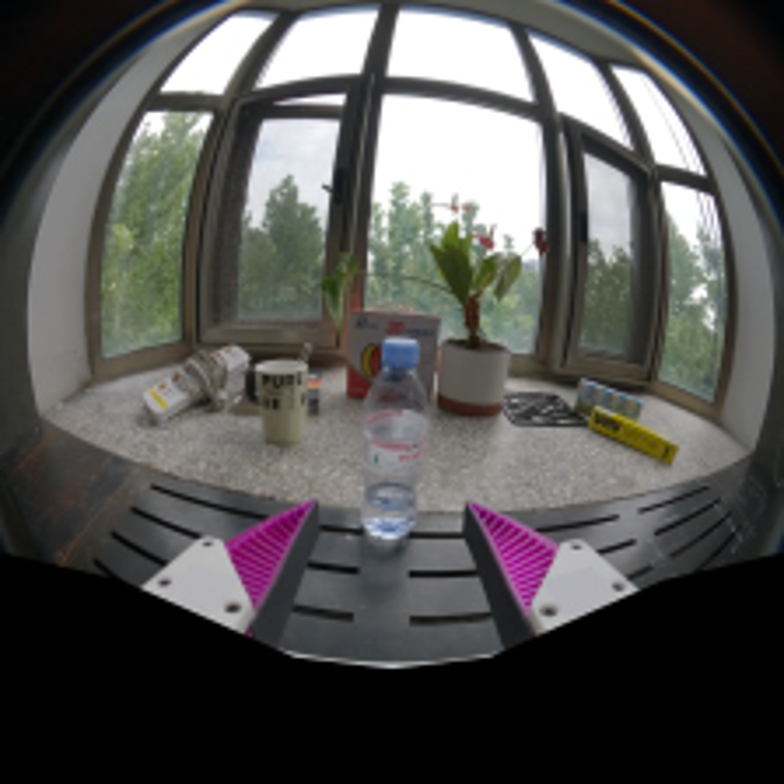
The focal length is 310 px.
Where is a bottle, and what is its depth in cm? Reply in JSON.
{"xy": [397, 404], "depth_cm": 26.3}
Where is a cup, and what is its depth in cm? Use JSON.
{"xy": [281, 386], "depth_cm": 46.3}
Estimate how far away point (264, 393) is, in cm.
46.8
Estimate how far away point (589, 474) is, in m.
0.447
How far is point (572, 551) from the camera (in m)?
0.089
